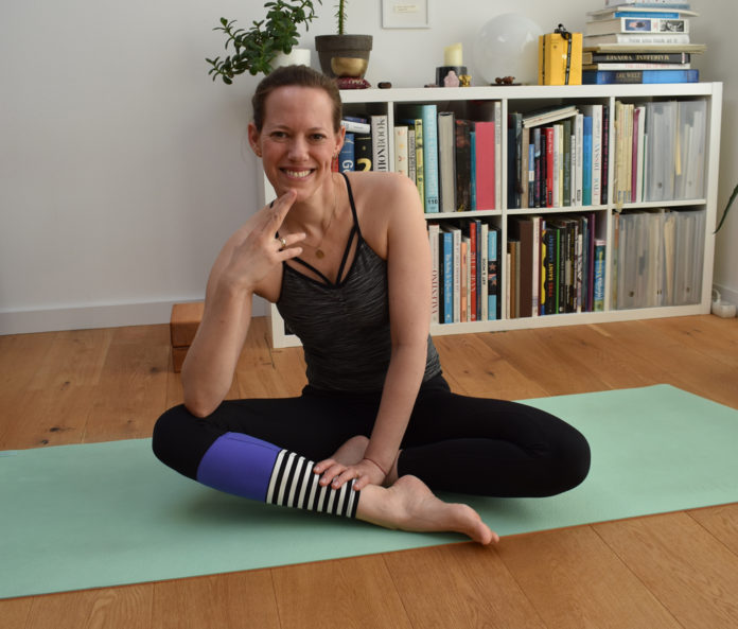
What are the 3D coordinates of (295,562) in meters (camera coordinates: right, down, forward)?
(-0.12, 0.41, 1.41)

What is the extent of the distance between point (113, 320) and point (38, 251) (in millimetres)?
363

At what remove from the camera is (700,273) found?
10.1 ft

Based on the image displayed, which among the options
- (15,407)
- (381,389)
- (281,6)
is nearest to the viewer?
(381,389)

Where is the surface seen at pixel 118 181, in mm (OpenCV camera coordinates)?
(-909, -481, 3061)

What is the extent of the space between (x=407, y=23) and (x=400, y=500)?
6.89ft

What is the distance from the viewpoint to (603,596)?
129 cm

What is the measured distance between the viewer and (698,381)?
91.6 inches

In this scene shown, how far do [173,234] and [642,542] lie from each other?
2.18 m

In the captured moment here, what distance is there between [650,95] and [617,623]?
2276 mm

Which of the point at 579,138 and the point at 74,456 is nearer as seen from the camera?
the point at 74,456

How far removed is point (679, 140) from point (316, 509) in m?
2.14

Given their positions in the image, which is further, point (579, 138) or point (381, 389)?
point (579, 138)

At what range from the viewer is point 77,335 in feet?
9.99

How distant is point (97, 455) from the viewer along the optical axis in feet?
6.27

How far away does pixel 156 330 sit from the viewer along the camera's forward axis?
10.1ft

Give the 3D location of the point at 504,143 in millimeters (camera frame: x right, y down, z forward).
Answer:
(455, -575, 2844)

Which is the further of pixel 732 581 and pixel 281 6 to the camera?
pixel 281 6

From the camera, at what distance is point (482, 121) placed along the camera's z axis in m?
2.95

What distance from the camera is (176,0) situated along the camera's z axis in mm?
2936

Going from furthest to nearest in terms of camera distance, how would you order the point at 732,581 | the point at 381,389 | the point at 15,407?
the point at 15,407 → the point at 381,389 → the point at 732,581

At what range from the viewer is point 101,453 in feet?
6.31

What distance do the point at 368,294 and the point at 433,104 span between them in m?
1.58
